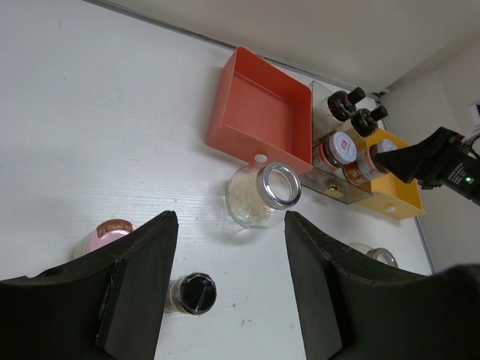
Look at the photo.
Give the lateral move that would center the gripper on the small black-capped bottle at (x=191, y=292).
A) left: 44 mm
B) right: 44 mm
Answer: A) left: 44 mm
Need to know: does aligning with the pink-capped bottle at (x=106, y=236) require a leftward move of the jaws?
A) Yes
B) No
Answer: A) Yes
How much farther forward along the gripper's axis is the pink-capped bottle at (x=106, y=236) than the fingertips?
A) 11 mm
B) 23 mm
C) 48 mm
D) 103 mm
Answer: C) 48 mm
what's the forward distance to the small black-capped bottle at (x=191, y=292) from the fingertips along the approach axis
Give it in mm.
Answer: 17 mm.
